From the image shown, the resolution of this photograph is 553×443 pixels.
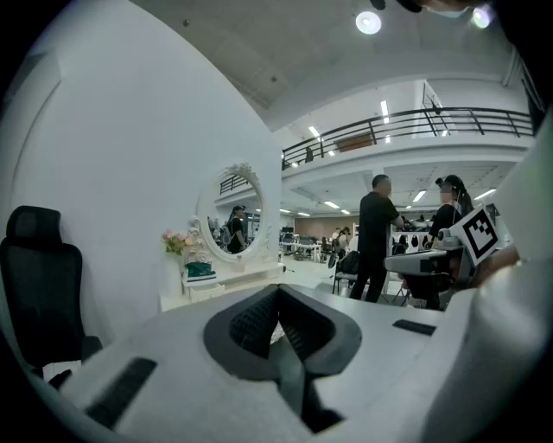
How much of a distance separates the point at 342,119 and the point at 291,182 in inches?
99.21

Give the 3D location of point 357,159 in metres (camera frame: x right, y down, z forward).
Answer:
(1.727, -1.302, 2.391)

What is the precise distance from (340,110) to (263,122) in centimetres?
345.2

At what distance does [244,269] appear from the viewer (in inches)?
33.01

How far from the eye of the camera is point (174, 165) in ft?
1.949

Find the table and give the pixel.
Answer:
(215, 280)

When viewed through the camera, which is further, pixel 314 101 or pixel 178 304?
pixel 314 101

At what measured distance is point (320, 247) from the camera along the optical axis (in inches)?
221.67

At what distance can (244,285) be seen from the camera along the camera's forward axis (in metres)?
0.807

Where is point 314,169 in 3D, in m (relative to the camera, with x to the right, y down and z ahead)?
(0.973, -1.301, 3.117)

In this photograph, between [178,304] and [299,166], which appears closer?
[178,304]

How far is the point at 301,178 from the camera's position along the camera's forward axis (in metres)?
3.419

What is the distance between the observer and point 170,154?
0.571 m

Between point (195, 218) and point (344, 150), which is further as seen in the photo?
point (344, 150)

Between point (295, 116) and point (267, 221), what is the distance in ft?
13.427

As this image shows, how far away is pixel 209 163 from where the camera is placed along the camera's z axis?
74.6 centimetres

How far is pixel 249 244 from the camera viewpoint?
3.332 feet

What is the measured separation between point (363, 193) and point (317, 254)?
3.229 m
